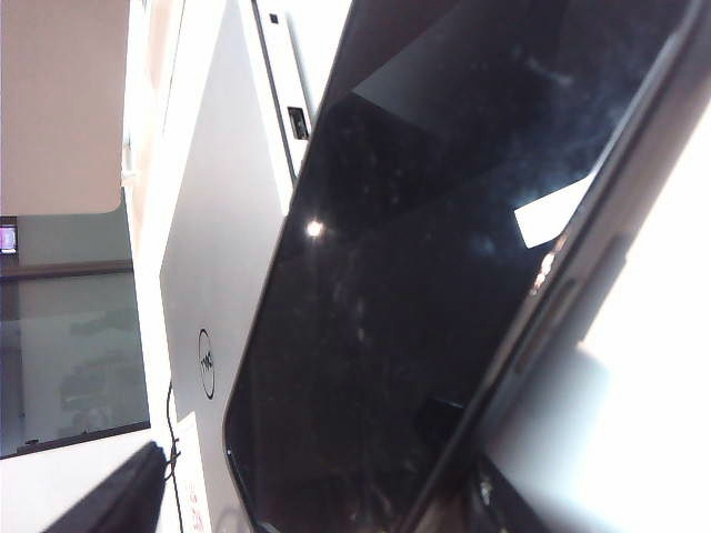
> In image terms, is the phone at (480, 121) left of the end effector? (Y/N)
N
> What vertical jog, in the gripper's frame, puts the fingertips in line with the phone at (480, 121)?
up by 0.057 m
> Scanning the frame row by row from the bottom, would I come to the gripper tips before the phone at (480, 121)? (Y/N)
Y
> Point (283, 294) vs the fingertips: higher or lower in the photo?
higher
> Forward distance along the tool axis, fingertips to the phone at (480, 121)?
approx. 0.025 m
